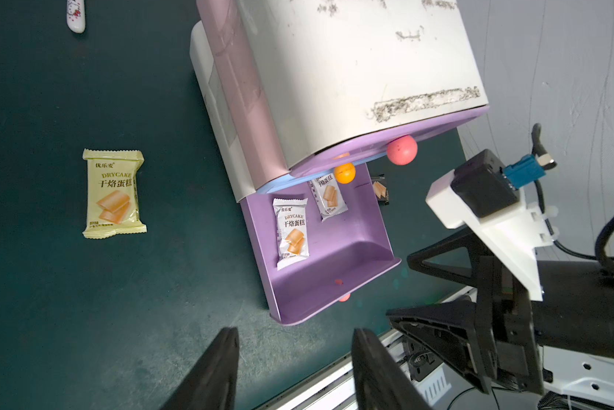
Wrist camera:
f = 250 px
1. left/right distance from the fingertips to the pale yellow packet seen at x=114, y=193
Taken left-right from the claw, the pale yellow packet seen at x=114, y=193 is located 7.5 in to the left.
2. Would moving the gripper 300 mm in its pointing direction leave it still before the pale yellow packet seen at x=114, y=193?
No
